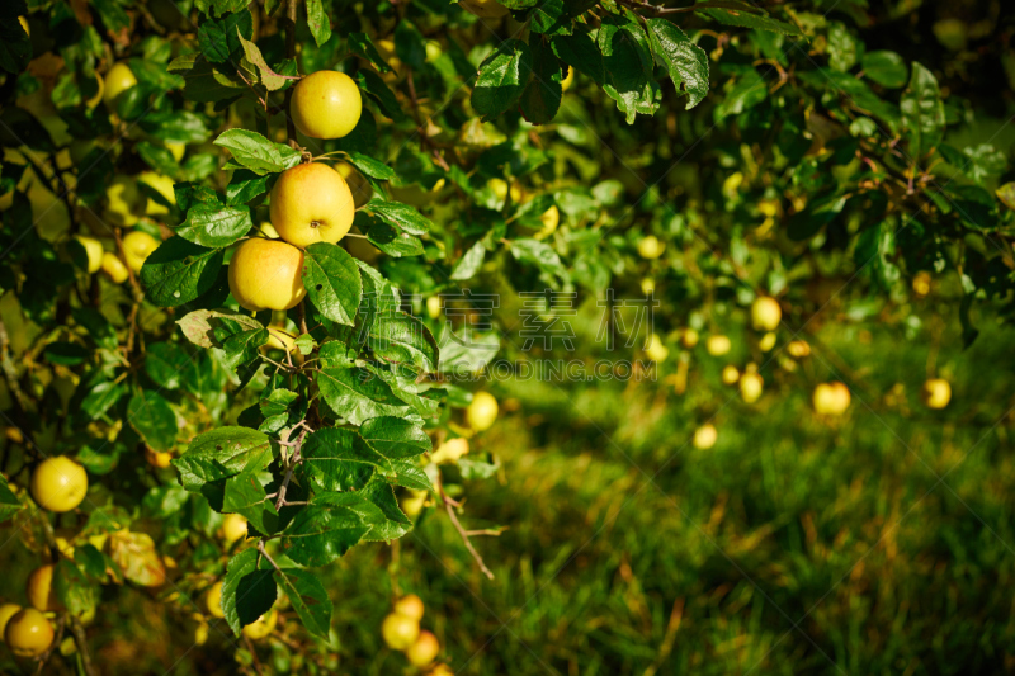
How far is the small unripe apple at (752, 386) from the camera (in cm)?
174.9
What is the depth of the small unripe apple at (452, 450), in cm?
116.3
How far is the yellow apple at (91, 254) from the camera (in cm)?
105.3
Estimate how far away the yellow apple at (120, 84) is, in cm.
107.5
